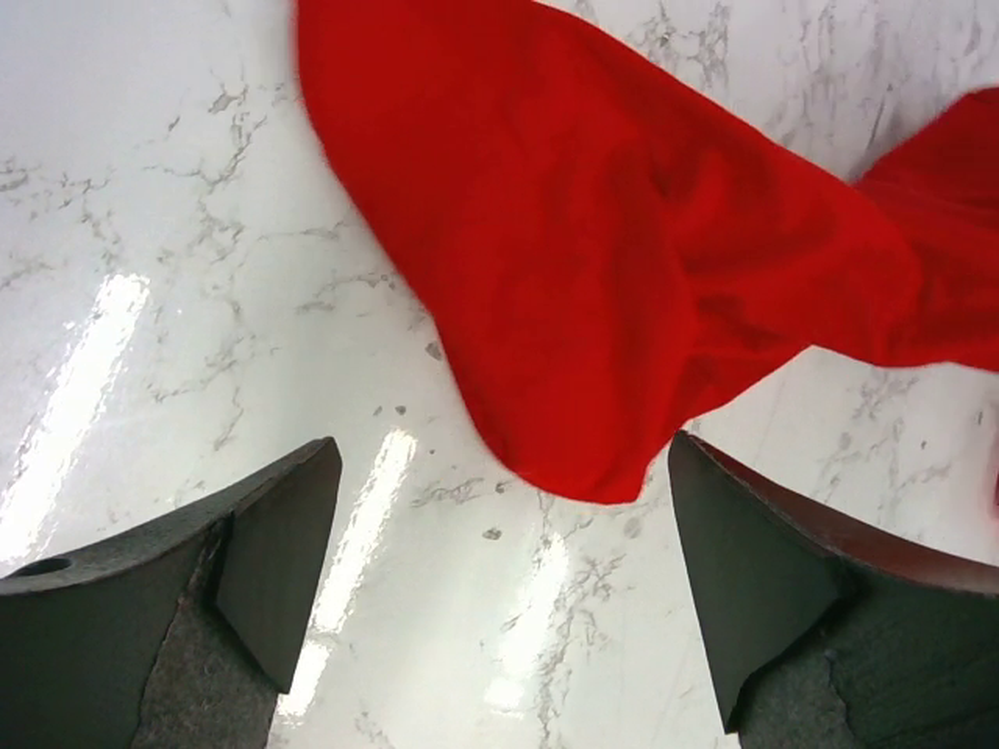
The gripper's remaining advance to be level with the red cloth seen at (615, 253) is 17.6 cm.
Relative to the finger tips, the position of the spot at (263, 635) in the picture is lower.
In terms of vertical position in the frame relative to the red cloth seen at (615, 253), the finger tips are further down.
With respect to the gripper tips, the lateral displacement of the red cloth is 5.9 cm to the right.
